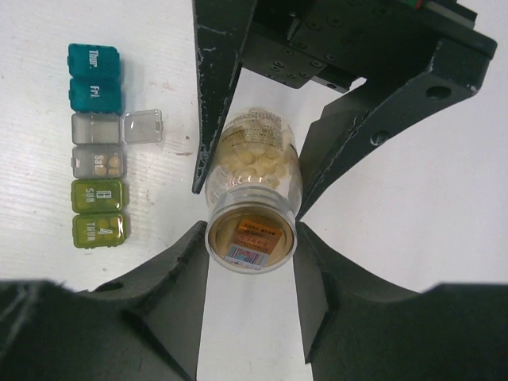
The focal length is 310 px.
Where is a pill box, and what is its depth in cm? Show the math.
Location: (94, 230)
Opposite edges: (98, 214), (99, 246)
Apparent size = √((99 − 98)² + (246 − 214)²) = 32 px
Real size ≈ 2.7 cm
Depth = focal length × real size / apparent size = 310 × 2.7 / 32 = 26.2 cm
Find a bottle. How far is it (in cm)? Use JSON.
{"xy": [252, 186], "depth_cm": 13.5}
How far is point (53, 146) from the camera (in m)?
0.274
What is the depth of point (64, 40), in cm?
27.7
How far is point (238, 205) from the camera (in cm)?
12.6
